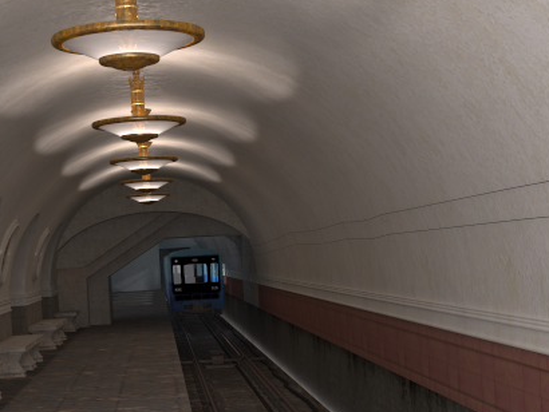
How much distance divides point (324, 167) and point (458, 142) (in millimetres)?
6018

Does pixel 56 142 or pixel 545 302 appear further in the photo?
pixel 56 142

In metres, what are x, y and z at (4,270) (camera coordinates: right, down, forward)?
(-4.82, 1.15, 20.89)

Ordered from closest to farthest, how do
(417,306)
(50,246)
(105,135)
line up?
(417,306) → (105,135) → (50,246)

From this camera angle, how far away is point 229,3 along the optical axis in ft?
32.8

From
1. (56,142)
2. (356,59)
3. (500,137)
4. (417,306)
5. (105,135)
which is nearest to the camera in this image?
(500,137)

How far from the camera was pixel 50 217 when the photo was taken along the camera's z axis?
25.9 metres

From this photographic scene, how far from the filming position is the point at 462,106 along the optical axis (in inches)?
345

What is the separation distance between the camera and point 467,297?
10715mm

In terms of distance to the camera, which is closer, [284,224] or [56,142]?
[56,142]

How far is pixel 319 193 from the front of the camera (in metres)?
17.1

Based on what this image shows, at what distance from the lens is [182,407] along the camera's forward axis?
1420 centimetres

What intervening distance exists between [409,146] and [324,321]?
31.1ft

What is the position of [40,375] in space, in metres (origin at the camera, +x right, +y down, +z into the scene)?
(-3.84, 2.79, 19.22)

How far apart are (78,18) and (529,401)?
4.98 m

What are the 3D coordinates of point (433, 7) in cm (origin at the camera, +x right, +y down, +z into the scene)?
(99, -125, 765)

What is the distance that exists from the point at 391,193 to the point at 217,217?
1945 cm

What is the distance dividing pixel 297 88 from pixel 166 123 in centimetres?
142

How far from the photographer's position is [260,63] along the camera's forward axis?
1221cm

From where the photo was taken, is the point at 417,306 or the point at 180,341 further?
the point at 180,341

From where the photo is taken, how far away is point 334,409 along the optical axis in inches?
793

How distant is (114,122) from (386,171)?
9.30 feet

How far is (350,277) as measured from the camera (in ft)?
55.9
